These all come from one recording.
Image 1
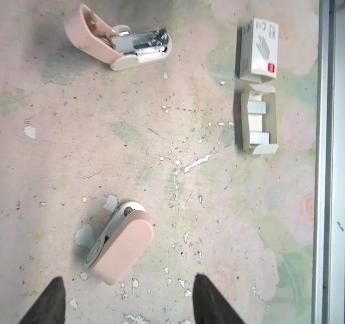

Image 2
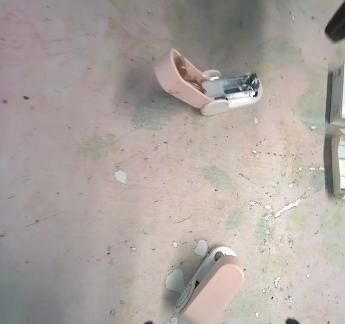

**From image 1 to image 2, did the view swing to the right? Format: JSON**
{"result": "no"}

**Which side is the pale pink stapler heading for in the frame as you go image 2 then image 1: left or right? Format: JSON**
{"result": "left"}

